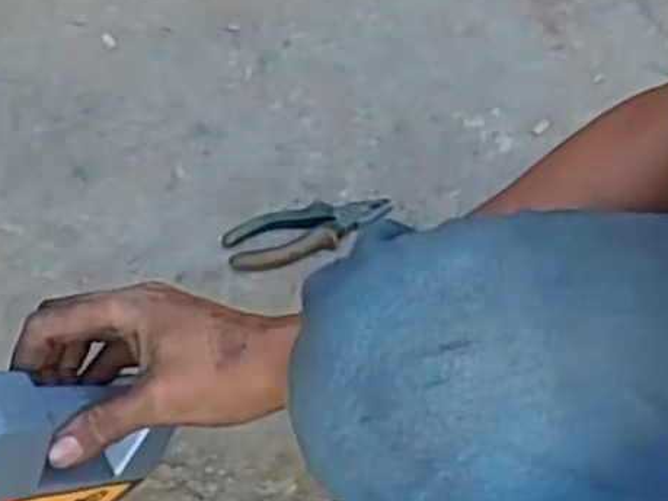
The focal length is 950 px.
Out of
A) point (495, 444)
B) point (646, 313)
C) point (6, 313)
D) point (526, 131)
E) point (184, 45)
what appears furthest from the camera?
point (184, 45)

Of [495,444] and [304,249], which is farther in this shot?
[304,249]

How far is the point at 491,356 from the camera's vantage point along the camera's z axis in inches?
11.20

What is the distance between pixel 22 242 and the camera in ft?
2.89

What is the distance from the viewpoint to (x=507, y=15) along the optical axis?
40.21 inches

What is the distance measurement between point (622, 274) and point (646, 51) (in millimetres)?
717

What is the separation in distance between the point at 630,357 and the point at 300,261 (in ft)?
1.82

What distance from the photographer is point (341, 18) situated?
1.02 meters

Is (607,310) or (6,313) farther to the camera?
(6,313)

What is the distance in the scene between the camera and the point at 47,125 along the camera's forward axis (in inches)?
38.18

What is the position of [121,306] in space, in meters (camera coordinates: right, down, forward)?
(-0.107, 0.028, 0.474)

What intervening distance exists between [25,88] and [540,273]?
31.91 inches

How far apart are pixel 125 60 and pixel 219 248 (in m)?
0.29

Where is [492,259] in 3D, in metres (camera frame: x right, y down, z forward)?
(0.051, 0.003, 0.306)

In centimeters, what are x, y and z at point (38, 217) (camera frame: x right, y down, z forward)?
(-28.5, -3.2, 90.1)

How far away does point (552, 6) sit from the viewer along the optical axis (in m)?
1.02

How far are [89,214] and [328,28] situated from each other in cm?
32.7

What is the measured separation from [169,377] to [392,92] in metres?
0.56

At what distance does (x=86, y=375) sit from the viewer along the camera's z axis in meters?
0.54

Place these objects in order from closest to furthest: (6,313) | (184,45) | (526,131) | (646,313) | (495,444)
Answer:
(495,444), (646,313), (6,313), (526,131), (184,45)

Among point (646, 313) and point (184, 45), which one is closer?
point (646, 313)

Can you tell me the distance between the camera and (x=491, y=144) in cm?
91.7

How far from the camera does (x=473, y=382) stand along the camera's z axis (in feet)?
0.93
